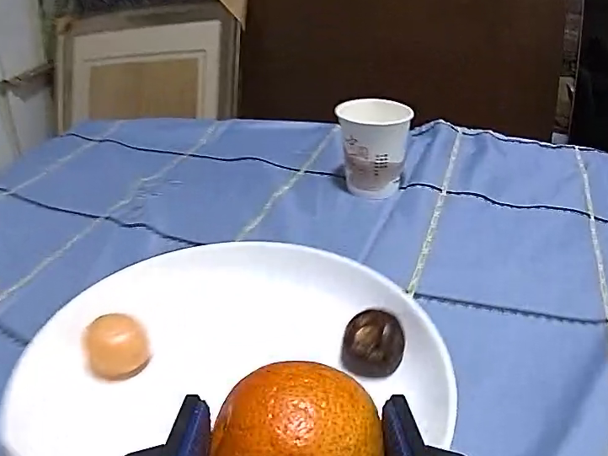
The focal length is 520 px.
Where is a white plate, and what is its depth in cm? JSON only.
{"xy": [221, 309], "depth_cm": 36.2}
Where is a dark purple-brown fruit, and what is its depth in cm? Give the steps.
Position in the image: (376, 340)
Endpoints: (373, 308), (373, 377)
Size in the image = 377 - 308 = 69 px
Real size ~ 4.2 cm
Distance = focal length * real size / size in the image = 520 * 4.2 / 69 = 31.7 cm
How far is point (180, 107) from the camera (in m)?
1.373
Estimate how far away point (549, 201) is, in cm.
48.7
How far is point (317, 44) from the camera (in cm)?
125.0
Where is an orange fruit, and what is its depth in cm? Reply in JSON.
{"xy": [296, 442], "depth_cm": 10.4}
